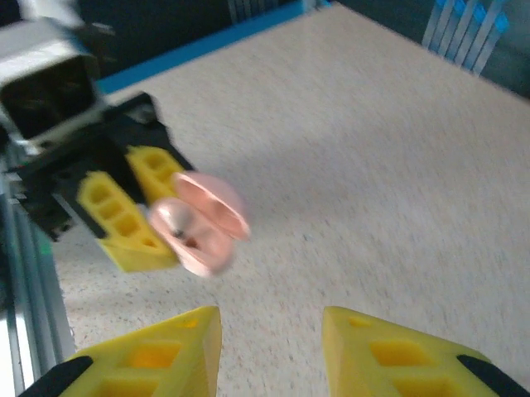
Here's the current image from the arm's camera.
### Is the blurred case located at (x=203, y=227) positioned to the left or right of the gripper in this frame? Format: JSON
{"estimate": "left"}

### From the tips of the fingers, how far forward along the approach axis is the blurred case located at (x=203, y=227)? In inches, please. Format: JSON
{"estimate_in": 2.9}

